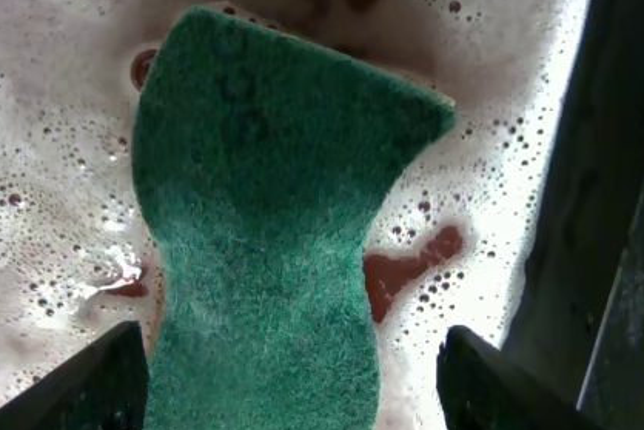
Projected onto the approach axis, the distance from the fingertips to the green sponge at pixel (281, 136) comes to thirty-three millimetres.
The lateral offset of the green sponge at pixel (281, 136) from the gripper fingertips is two millimetres left.
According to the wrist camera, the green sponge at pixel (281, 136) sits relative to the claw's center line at thirty-one millimetres up.
